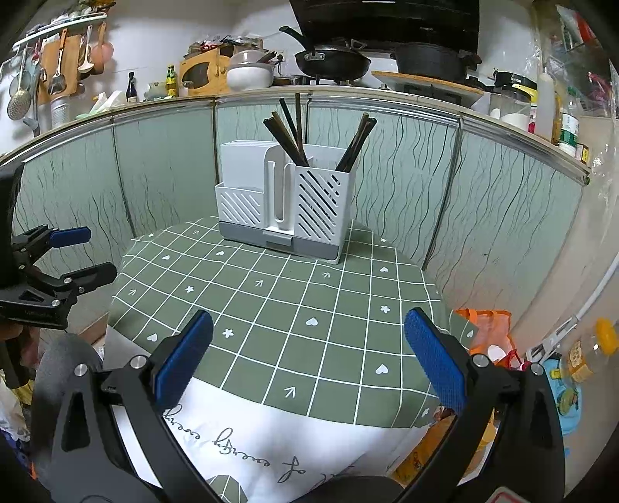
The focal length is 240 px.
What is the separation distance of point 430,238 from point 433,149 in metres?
0.257

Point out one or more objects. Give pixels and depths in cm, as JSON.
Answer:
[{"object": "black wok", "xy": [333, 64], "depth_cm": 70.9}, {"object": "tablecloth", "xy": [310, 306], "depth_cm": 32.6}]

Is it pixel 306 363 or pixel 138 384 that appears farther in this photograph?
pixel 306 363

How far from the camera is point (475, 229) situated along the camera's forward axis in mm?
536

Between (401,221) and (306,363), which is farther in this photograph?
(401,221)

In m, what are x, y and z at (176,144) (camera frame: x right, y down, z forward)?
(-0.496, -0.392, 0.747)

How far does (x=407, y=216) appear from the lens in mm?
649

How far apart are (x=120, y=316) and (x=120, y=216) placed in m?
0.565

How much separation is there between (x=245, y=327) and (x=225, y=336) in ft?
0.095

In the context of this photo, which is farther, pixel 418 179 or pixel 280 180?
pixel 418 179

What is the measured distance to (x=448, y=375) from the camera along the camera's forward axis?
0.066 metres

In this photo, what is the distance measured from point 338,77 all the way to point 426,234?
71.3 centimetres

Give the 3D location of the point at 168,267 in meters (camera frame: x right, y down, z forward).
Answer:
(-0.248, 0.035, 0.374)

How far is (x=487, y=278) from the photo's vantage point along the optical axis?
1.857 ft

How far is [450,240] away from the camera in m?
0.591

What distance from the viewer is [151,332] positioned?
0.851 ft

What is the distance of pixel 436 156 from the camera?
526mm

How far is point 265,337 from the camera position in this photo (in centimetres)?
27.7
